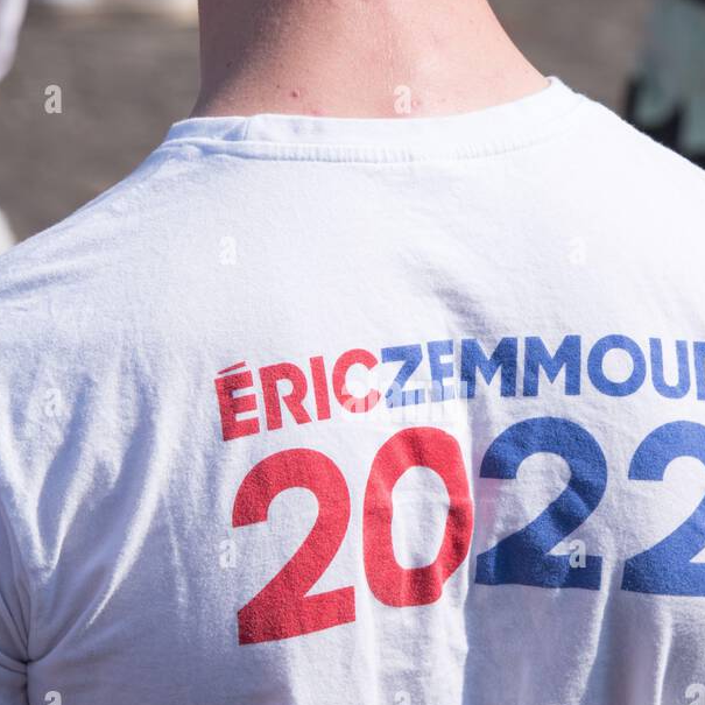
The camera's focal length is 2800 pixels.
* **longest extent of the t-shirt neckline at (383, 132):** 0.18 meters
* **the t-shirt neckline at (383, 132) depth:** 1.22 meters
* **the white t-shirt at (362, 512) → the t-shirt neckline at (383, 132) length:** 0.17 meters
